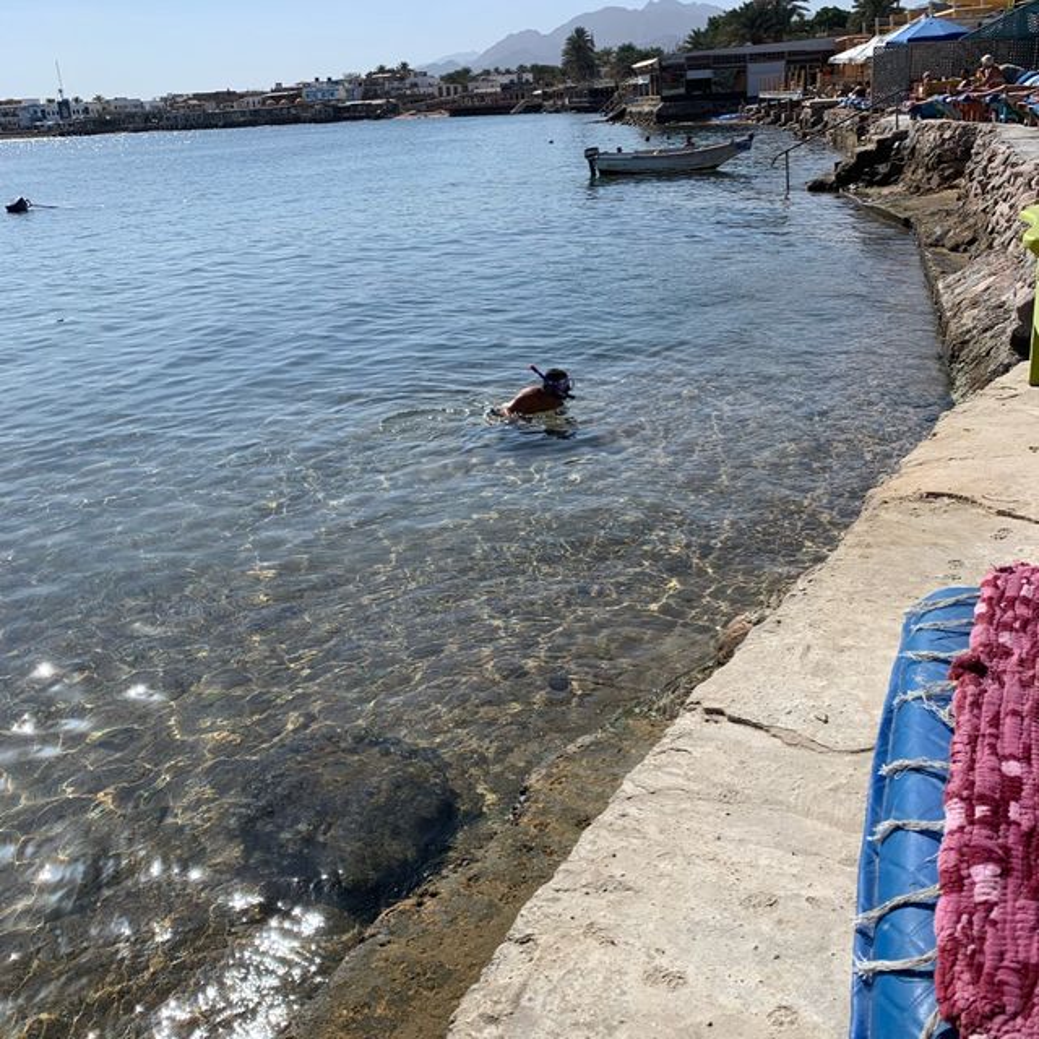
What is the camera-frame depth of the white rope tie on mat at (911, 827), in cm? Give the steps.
Opposite edges: (871, 832), (944, 826)
Physical size parallel to the image plane ≈ 24.0 cm
Size in pixels = √((944 − 871)² + (832 − 826)²) = 73 px
Focal length ≈ 960 px
Depth = focal length × physical size ÷ size in pixels = 960 × 24.0 ÷ 73 = 315.6 cm
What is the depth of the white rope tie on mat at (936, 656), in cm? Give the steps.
Opposite edges: (900, 655), (958, 656)
Physical size parallel to the image plane ≈ 23.6 cm
Size in pixels = √((958 − 900)² + (656 − 655)²) = 58 px
Depth = focal length × physical size ÷ size in pixels = 960 × 23.6 ÷ 58 = 390.6 cm
